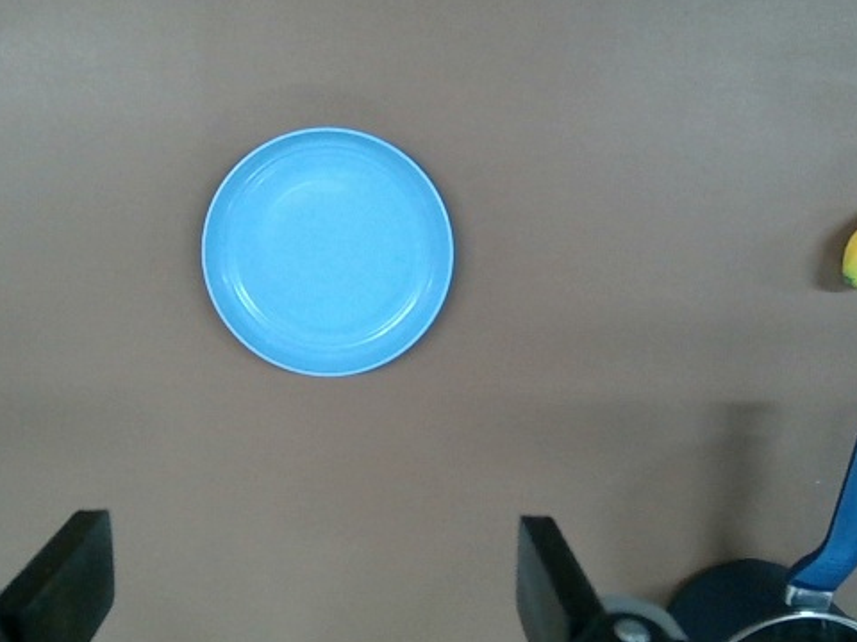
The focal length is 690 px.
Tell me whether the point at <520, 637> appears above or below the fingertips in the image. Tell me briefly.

The point at <520, 637> appears below the fingertips in the image.

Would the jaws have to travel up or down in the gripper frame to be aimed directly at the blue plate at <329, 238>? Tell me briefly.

You'd move up.

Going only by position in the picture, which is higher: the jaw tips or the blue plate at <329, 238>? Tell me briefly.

The blue plate at <329, 238> is higher in the picture.

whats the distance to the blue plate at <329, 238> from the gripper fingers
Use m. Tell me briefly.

The blue plate at <329, 238> is 0.412 m away.

